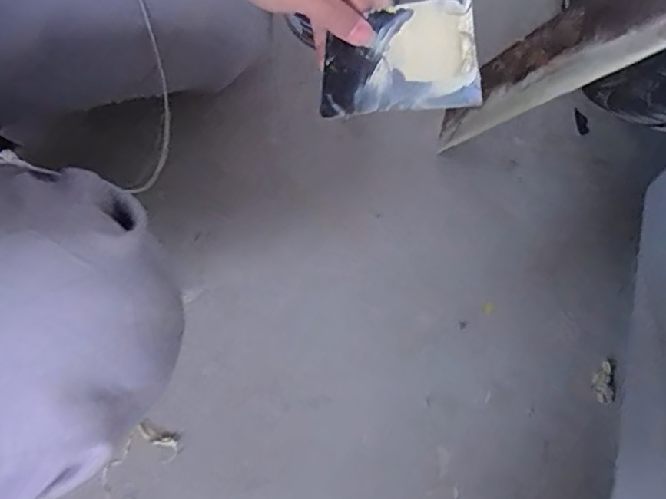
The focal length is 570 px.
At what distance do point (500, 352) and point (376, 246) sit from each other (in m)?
0.179

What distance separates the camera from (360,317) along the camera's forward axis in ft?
2.105

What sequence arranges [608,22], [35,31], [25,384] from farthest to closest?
[35,31]
[608,22]
[25,384]

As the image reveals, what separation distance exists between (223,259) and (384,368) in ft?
0.707

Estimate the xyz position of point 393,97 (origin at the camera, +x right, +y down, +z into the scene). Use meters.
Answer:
(0.045, -0.111, 0.402)

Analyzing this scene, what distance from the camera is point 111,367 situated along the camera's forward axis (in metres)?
0.274

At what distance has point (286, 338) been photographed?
0.640m

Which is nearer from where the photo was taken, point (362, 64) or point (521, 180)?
point (362, 64)

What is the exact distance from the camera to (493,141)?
65.9cm

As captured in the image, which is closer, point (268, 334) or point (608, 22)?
point (608, 22)

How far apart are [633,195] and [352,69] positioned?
1.317 ft

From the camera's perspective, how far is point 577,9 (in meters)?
0.434

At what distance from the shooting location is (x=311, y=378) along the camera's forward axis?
628 millimetres

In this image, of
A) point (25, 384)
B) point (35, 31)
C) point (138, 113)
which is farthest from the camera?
point (138, 113)

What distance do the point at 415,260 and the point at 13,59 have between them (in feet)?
1.408

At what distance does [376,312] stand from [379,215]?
11.1 cm

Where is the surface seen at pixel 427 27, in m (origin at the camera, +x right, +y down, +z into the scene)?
(0.065, -0.153, 0.371)

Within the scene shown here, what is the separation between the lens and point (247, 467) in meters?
0.603

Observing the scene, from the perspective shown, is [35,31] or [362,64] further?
[35,31]

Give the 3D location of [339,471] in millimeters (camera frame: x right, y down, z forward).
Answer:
(9, 219, 595)

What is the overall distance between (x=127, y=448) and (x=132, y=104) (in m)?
0.353

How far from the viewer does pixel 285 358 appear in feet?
2.086

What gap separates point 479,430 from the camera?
0.588 meters
